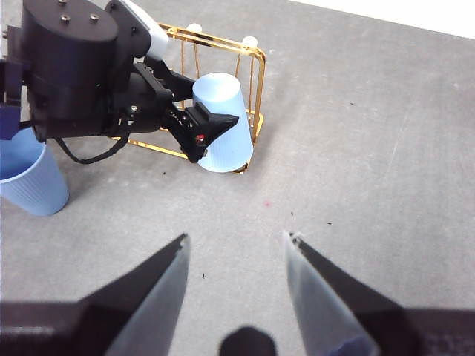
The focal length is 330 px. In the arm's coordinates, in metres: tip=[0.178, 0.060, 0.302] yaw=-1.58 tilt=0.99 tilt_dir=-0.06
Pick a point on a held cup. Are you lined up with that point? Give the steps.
Held cup: pixel (228, 148)
Where the gripper would land if lowered straight down: (221, 348)
Offset right in the image ≈ -0.002 m
Offset up in the image ≈ 0.215 m
Image right, in the arm's axes = (cos(yaw), sin(yaw)) = (cos(-1.58), sin(-1.58)) = (-0.009, -1.000)
Image up, in the arm's axes = (-sin(yaw), cos(yaw)) = (1.000, -0.009)
Move = offset right × image right + offset up × image up = -0.002 × (-0.009, -1.000) + 0.215 × (1.000, -0.009) = (0.215, 0.000) m
New position = tip + move = (0.178, 0.060) + (0.215, 0.000) = (0.393, 0.060) m
Length of the move = √(0.215² + 0.000²) = 0.215 m
Lined up (within 0.02 m)? 0.215 ≥ 0.02, so no
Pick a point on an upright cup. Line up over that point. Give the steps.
Upright cup: pixel (26, 174)
Where the gripper would land if lowered straight down: (221, 348)
Offset right in the image ≈ -0.215 m
Offset up in the image ≈ 0.150 m
Image right, in the arm's axes = (cos(yaw), sin(yaw)) = (cos(-1.58), sin(-1.58)) = (-0.009, -1.000)
Image up, in the arm's axes = (-sin(yaw), cos(yaw)) = (1.000, -0.009)
Move = offset right × image right + offset up × image up = -0.215 × (-0.009, -1.000) + 0.150 × (1.000, -0.009) = (0.152, 0.214) m
New position = tip + move = (0.178, 0.060) + (0.152, 0.214) = (0.330, 0.274) m
Length of the move = √(0.152² + 0.214²) = 0.262 m
Lined up already (within 0.02 m)? 0.262 ≥ 0.02, so no
